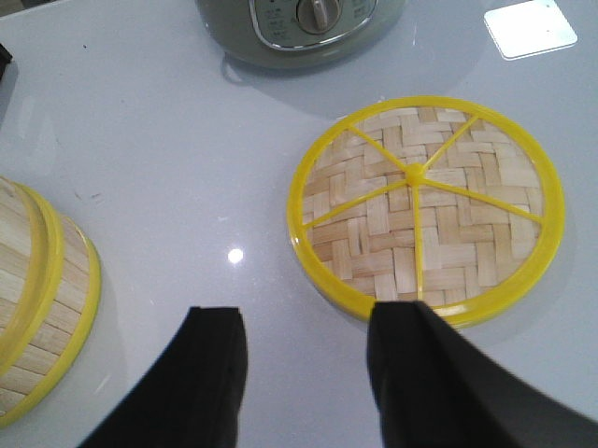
foreground pick, the lid seen at [426, 205] vs point [503, 100]	The lid seen at [426, 205]
point [479, 410] camera depth	6.7 cm
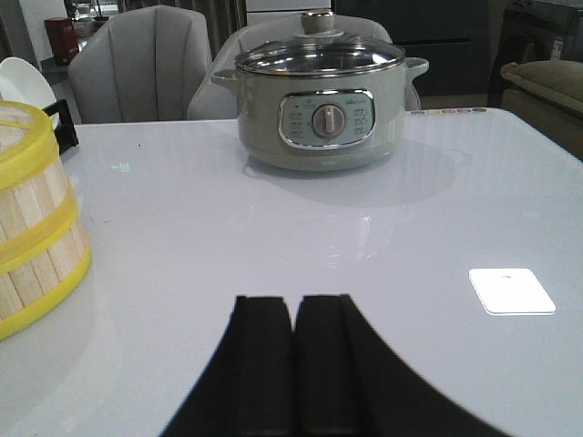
foreground pick, the steamer baskets seen at [32, 223] vs point [92, 129]	The steamer baskets seen at [32, 223]
point [534, 86] camera depth	146.1 cm
